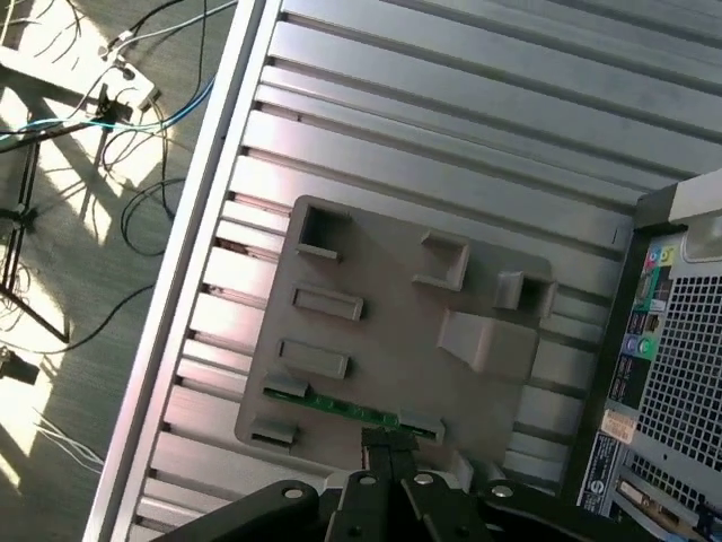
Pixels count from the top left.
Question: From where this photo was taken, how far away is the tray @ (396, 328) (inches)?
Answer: I'd say 14.2 inches.

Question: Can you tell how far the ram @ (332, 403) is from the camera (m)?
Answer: Estimated at 0.347 meters.

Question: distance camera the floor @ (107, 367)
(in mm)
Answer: About 1204 millimeters from the camera.

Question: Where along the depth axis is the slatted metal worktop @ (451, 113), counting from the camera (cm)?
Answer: 37.2 centimeters, roughly.

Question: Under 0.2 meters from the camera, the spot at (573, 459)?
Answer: no

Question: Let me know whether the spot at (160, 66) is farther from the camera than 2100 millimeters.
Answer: no

